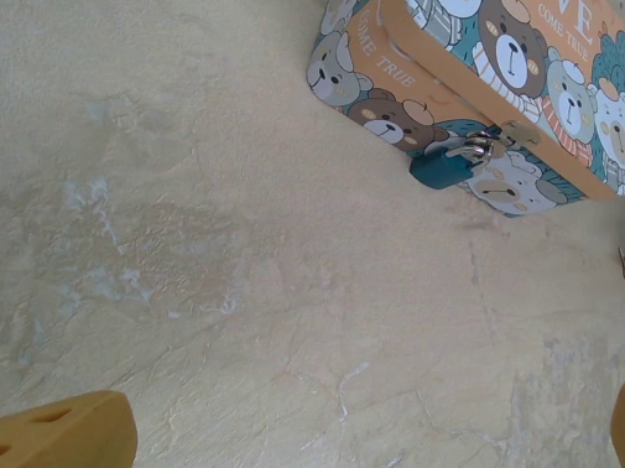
I need to move sideways to line up with the box at pixel <493, 61>, and the move is 53 mm right.
Measured at the fingertips, my distance to the clasp at pixel <499, 141> is 172 mm.
The fingertips would come level with the box at pixel <493, 61> after a forward move of 145 mm.
Laterally, the padlock at pixel <449, 164> lies away from the gripper tips by 43 mm right.
From the viewpoint of this photo, the padlock at pixel <449, 164> is 252 mm away.
Judging by the wrist camera, the tool tip reaches alignment with the box at pixel <493, 61> by moving up.
